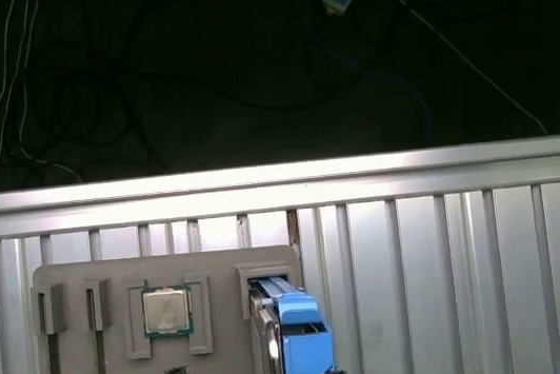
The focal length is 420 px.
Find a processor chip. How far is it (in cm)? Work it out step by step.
Location: (167, 317)
Endpoints: (165, 287), (169, 334)
Size in pixels = √((169 - 165)² + (334 - 287)²) = 47 px
Physical size ≈ 3.6 cm
Depth = focal length · physical size / size in pixels = 420 · 3.6 / 47 = 32.2 cm
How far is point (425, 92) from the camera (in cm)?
117.1
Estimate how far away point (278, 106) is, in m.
1.168
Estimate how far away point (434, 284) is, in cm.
33.2
